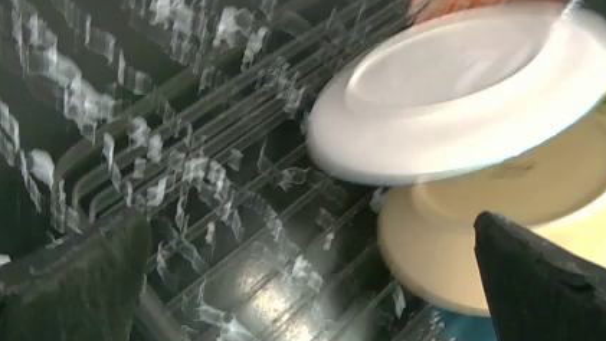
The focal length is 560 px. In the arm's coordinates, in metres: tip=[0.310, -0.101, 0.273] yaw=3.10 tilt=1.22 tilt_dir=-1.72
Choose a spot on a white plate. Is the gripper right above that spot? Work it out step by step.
White plate: at (468, 88)
Going straight down, the gripper lands at: (209, 302)
Gap right in the picture ≈ 0.129 m
Gap up in the picture ≈ 0.117 m
Picture right, in the arm's axes = (cos(yaw), sin(yaw)) = (cos(3.10), sin(3.10)) = (-0.999, 0.042)
Picture up, in the arm's axes = (-sin(yaw), cos(yaw)) = (-0.042, -0.999)
Move = gap right · picture right + gap up · picture up = 0.129 · (-0.999, 0.042) + 0.117 · (-0.042, -0.999) = (-0.134, -0.111) m
Target = tip + move = (0.310, -0.101) + (-0.134, -0.111) = (0.176, -0.212) m
Length of the move = √((-0.134)² + (-0.111)²) = 0.174 m
Lined up (within 0.02 m)? 0.174 ≥ 0.02, so no
